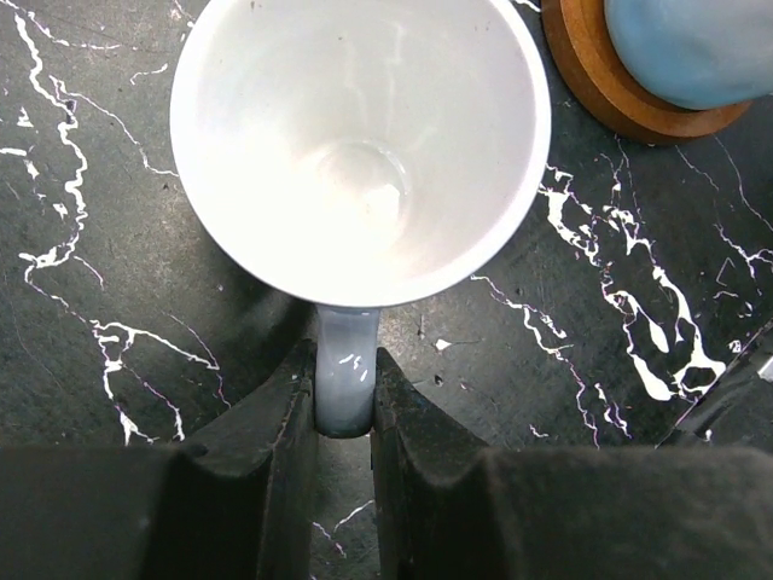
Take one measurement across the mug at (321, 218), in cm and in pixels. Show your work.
Real span ≈ 5.8 cm
Edge pixels: (198, 218), (523, 218)
Span in the image = 523 − 198 = 325 px
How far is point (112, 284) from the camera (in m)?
0.17
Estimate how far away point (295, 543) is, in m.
0.09
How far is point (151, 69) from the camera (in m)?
0.17
